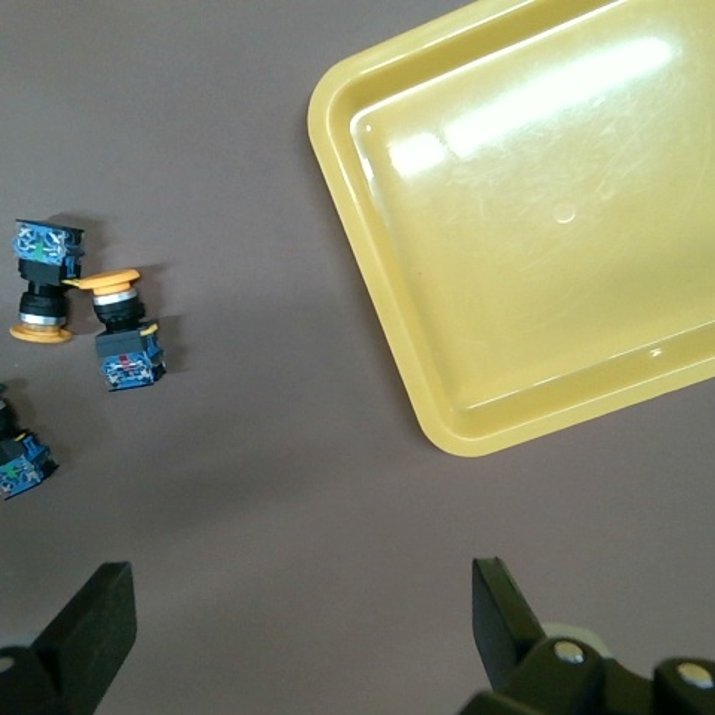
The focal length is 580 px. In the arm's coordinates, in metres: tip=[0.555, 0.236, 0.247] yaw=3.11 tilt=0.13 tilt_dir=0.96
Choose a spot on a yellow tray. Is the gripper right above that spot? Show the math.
Yellow tray: at (571, 182)
Where the gripper would land: (348, 364)
Error right in the image ≈ 0.145 m
Error up in the image ≈ 0.121 m
Image right, in the arm's axes = (cos(yaw), sin(yaw)) = (cos(3.11), sin(3.11)) = (-1.000, 0.032)
Image up, in the arm's axes = (-sin(yaw), cos(yaw)) = (-0.032, -1.000)
Move = error right × image right + error up × image up = 0.145 × (-1.000, 0.032) + 0.121 × (-0.032, -1.000) = (-0.149, -0.116) m
New position = tip + move = (0.555, 0.236) + (-0.149, -0.116) = (0.406, 0.120) m
Length of the move = √((-0.149)² + (-0.116)²) = 0.189 m
Lined up (within 0.02 m)? 0.189 ≥ 0.02, so no
